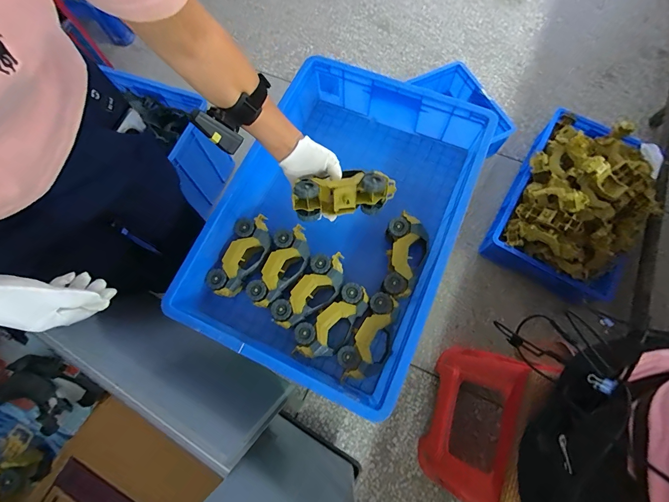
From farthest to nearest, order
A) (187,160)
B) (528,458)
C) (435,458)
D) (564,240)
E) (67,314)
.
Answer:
(187,160)
(564,240)
(435,458)
(528,458)
(67,314)

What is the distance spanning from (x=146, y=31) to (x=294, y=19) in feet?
4.75

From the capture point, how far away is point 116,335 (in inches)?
22.74

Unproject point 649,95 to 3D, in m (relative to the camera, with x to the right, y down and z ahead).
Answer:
(1.297, -0.640, 1.313)

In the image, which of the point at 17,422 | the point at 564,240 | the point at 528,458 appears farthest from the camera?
the point at 564,240

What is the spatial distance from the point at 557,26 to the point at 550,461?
182.6 centimetres

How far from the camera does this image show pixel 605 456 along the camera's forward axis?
403 mm

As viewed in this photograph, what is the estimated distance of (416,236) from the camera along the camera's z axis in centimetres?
60.1

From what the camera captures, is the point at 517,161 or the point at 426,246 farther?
the point at 517,161

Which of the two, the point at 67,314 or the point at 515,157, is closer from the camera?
the point at 67,314

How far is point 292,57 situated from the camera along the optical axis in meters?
1.44

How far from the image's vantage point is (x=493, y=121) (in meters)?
0.60

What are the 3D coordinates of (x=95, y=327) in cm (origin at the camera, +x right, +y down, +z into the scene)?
(-42.1, 13.4, 56.1)

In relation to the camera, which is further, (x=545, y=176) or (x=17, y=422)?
(x=545, y=176)

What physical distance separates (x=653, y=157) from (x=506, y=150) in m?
0.45

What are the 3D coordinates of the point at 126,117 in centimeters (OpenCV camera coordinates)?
(-29.6, -19.0, 45.5)

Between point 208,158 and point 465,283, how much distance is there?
973 millimetres

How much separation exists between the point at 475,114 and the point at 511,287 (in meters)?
0.69

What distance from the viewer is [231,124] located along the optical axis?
1.431 feet

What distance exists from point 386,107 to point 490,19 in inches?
48.53

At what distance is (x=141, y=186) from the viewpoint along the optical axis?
20.07 inches

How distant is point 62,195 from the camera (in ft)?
1.47

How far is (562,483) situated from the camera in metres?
0.42
